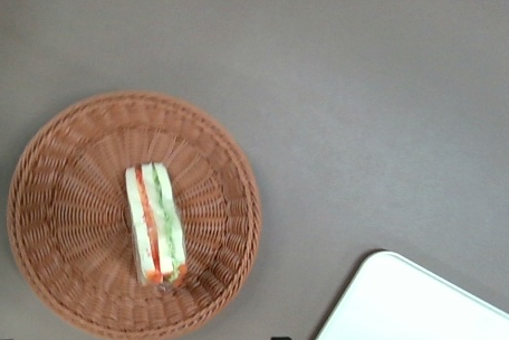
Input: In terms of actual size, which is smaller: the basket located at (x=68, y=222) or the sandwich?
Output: The sandwich
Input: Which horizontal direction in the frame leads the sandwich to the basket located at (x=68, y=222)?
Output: Left
